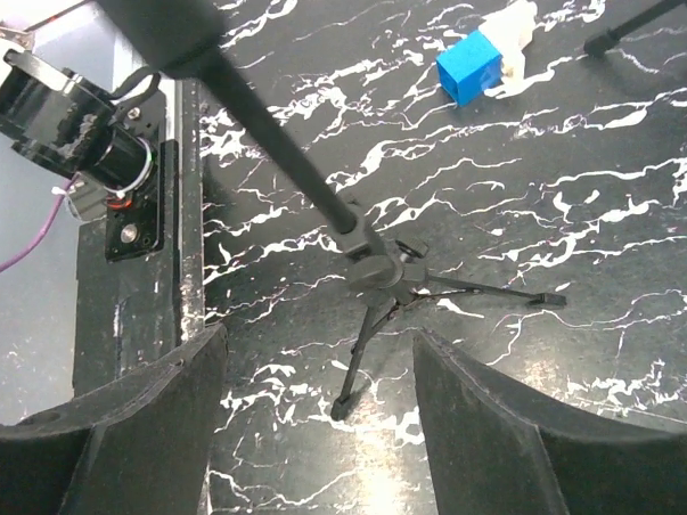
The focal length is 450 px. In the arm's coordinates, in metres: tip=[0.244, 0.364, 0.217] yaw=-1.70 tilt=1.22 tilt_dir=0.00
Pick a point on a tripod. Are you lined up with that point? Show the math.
Tripod: pixel (183, 40)
Where the gripper would land, going straight down: (412, 388)
Gap right in the image: about 0.000 m
Gap up in the image: about 0.045 m
Image right, in the arm's axes = (cos(yaw), sin(yaw)) = (cos(-1.70), sin(-1.70)) = (-0.129, -0.992)
Image up, in the arm's axes = (-sin(yaw), cos(yaw)) = (0.992, -0.129)
Move = gap right * image right + gap up * image up = 0.000 * (-0.129, -0.992) + 0.045 * (0.992, -0.129) = (0.045, -0.006) m
Goal = tip + move = (0.244, 0.364) + (0.045, -0.006) = (0.289, 0.358) m
Distance to move = sqrt(0.045^2 + (-0.006)^2) = 0.045 m
Lined up (within 0.02 m)? 0.045 >= 0.02, so no
